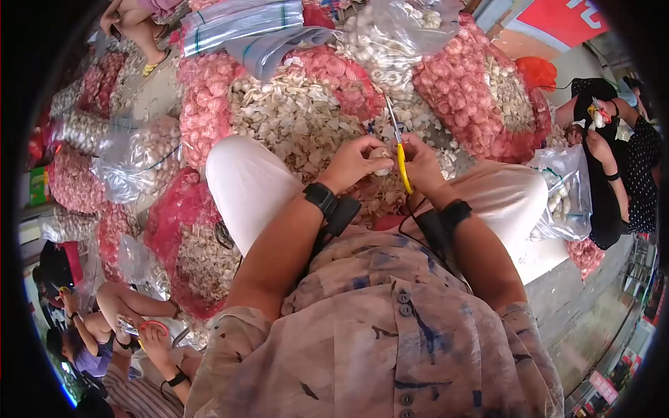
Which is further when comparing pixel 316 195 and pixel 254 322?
pixel 316 195

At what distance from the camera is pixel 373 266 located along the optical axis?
0.271 meters

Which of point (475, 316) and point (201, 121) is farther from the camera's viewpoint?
point (201, 121)

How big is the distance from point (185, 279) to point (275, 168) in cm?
86.0

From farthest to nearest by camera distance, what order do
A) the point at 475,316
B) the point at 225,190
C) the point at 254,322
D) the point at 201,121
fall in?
the point at 201,121
the point at 225,190
the point at 254,322
the point at 475,316

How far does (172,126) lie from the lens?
1.886 feet

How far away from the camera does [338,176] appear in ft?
1.173

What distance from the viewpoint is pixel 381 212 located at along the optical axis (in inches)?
24.85

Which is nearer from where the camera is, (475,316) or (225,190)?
(475,316)

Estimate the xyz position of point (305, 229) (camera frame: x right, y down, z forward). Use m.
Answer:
(-0.066, 0.011, 0.336)

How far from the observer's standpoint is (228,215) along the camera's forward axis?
0.342m

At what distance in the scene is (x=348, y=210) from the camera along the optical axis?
359 millimetres

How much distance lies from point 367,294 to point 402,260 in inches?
3.91

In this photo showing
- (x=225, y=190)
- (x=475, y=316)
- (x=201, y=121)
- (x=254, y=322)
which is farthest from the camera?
(x=201, y=121)

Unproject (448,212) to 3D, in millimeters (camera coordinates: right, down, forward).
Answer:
(164, -16, 323)

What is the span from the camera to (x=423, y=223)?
0.355 meters

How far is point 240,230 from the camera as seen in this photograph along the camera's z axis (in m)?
0.348

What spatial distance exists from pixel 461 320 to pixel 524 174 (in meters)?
0.345

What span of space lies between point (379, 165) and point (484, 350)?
33.2 centimetres

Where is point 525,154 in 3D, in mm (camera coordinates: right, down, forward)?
(781, -299, 661)

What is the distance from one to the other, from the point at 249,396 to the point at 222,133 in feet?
2.111

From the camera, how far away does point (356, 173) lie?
14.38 inches

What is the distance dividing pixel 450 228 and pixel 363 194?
1.140 feet
